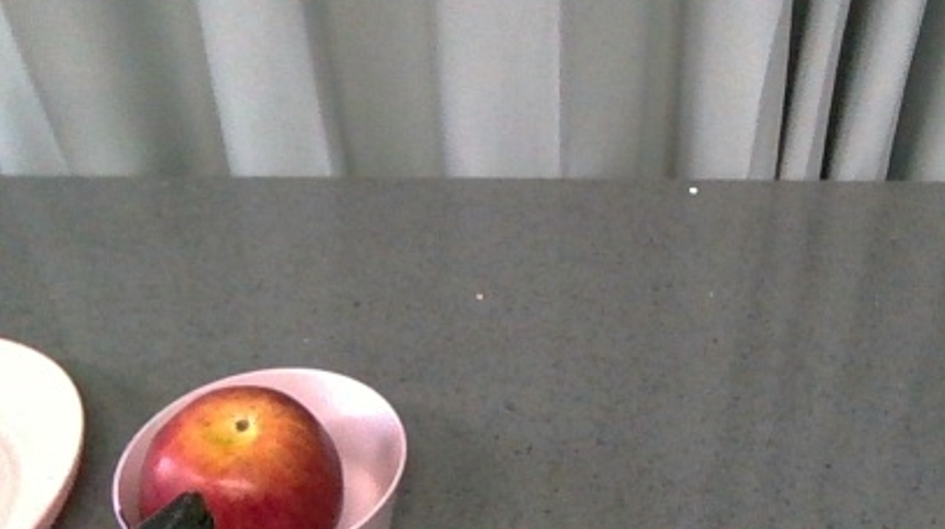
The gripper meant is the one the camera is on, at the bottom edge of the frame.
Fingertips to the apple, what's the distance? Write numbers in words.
Eleven inches

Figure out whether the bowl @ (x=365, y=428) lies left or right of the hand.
Left

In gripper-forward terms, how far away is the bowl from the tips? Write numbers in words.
Ten inches

